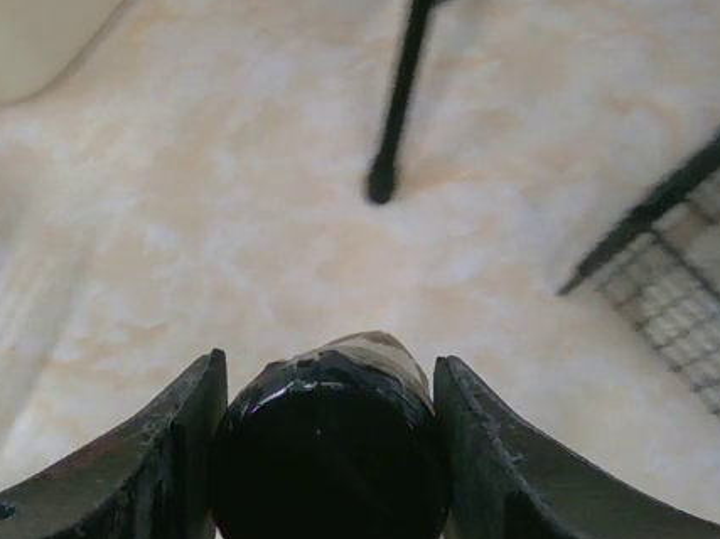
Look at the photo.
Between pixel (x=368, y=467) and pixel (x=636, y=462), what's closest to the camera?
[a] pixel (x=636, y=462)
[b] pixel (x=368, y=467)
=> [b] pixel (x=368, y=467)
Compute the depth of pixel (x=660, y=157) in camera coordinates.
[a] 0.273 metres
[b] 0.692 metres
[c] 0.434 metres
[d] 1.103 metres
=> [c] 0.434 metres
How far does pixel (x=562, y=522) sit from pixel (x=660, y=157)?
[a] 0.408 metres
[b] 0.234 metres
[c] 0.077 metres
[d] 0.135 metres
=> [a] 0.408 metres
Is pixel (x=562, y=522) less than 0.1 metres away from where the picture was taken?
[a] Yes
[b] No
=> [a] Yes
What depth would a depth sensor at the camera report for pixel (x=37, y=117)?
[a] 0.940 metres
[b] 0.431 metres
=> [b] 0.431 metres
